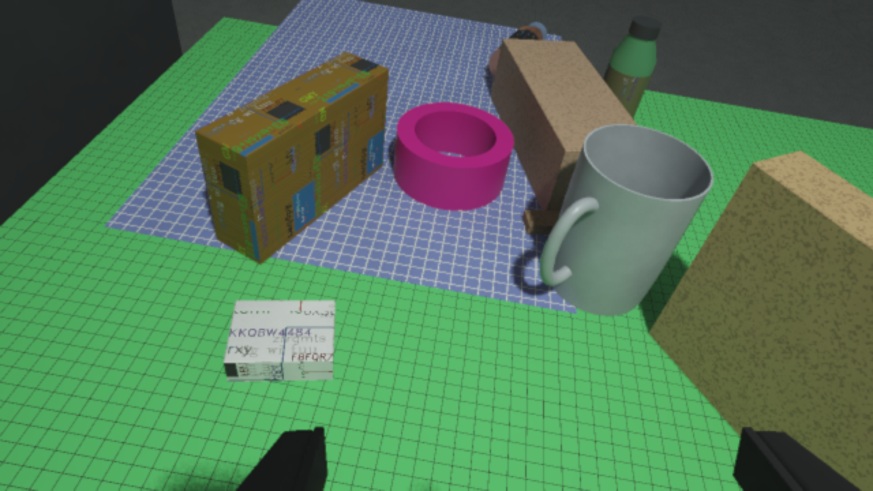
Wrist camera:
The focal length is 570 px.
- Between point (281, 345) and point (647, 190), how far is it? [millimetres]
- Approximately 301 millimetres
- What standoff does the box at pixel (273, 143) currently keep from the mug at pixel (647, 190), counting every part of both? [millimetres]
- Approximately 179 millimetres
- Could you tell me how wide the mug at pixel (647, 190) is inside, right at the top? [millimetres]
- Approximately 86 millimetres
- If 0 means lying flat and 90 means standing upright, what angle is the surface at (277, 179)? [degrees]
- Approximately 90°
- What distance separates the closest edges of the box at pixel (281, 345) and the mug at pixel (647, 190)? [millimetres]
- Approximately 146 millimetres
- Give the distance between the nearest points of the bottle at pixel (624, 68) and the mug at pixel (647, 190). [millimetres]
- Approximately 195 millimetres
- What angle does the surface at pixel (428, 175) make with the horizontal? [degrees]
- Approximately 90°
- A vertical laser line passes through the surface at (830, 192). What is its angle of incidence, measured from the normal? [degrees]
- Approximately 0°
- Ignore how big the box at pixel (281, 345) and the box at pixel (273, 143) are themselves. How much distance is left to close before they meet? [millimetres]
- Approximately 54 millimetres
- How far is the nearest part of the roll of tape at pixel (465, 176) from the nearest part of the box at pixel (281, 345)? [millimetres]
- Approximately 153 millimetres
